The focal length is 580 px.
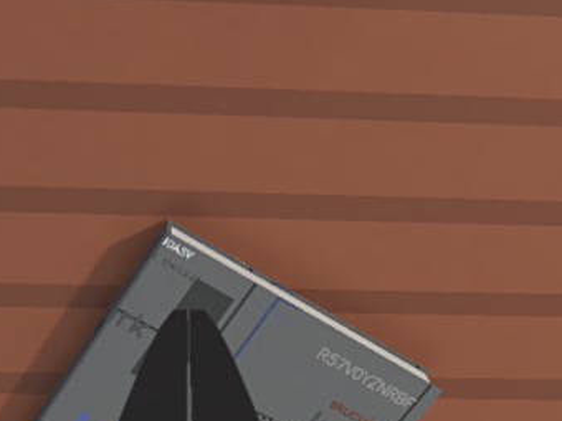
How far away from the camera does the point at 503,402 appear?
29.5cm

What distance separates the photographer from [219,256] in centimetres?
24.1

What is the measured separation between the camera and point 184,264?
0.750 feet

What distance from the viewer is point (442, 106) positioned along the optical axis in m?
0.237

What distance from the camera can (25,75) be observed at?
204 millimetres

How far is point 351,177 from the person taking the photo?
0.242 meters

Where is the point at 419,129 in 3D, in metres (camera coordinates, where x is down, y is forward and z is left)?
(-0.033, 0.239, -0.054)

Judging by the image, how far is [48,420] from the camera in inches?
9.62

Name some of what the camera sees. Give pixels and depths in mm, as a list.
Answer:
- book (285, 364): 253 mm

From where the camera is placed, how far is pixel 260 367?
0.825 feet
